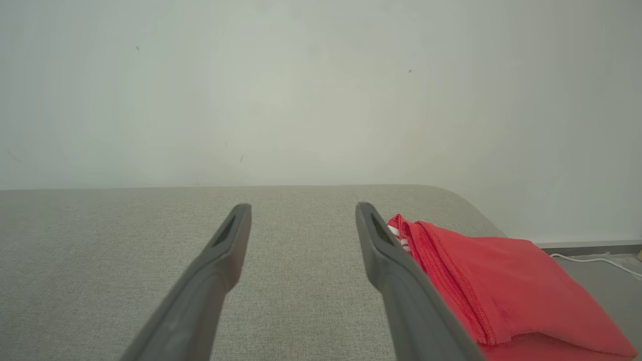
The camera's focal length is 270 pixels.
Question: What's the depth to point (61, 66)?
(A) 0.504m
(B) 0.851m
(C) 1.435m
Answer: A

Question: Depth of point (550, 101) from the viewer?
(A) 1.224m
(B) 2.515m
(C) 0.596m
Answer: C

Question: Depth-wise, how much farther is point (407, 179) than point (64, 295)?
(A) 0.421m
(B) 1.118m
(C) 0.686m
(D) 0.259m
Answer: A

Question: Point (218, 21) closer than 0.91m to the lens?
(A) No
(B) Yes
Answer: B

Question: Please report how much more distance separates the camera from point (52, 255) than from point (36, 349).
(A) 0.052m
(B) 0.091m
(C) 0.030m
(D) 0.017m
Answer: B

Question: Kindly provide the distance between point (52, 255) and point (218, 21).
(A) 0.265m
(B) 0.464m
(C) 0.151m
Answer: B

Question: Distance of point (61, 66) relative to point (64, 295)?
(A) 0.104m
(B) 0.518m
(C) 0.178m
(D) 0.304m
Answer: B

